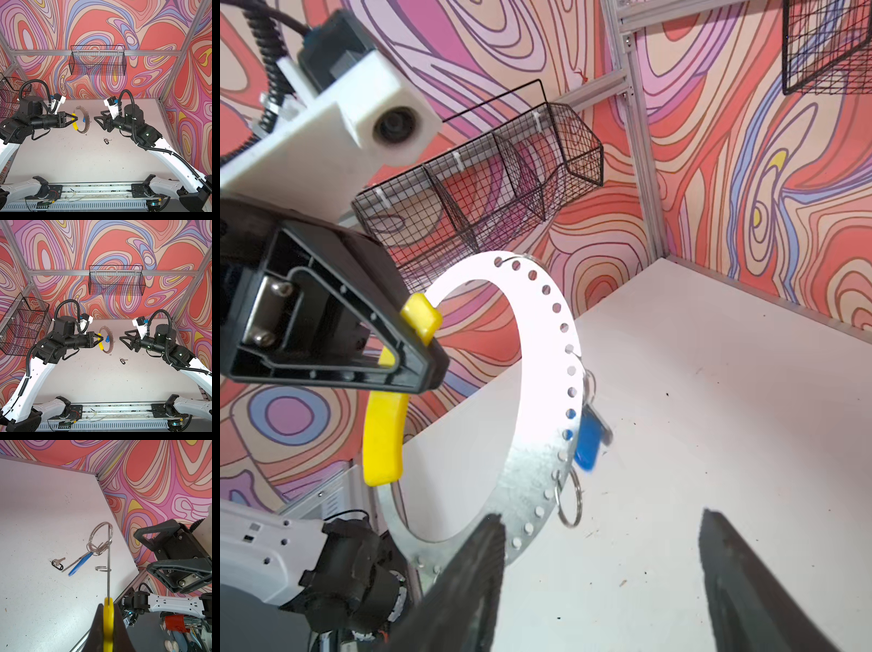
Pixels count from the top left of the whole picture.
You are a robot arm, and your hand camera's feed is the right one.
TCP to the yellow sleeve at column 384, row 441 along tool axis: 0.06 m.
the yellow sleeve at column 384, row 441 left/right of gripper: Left.
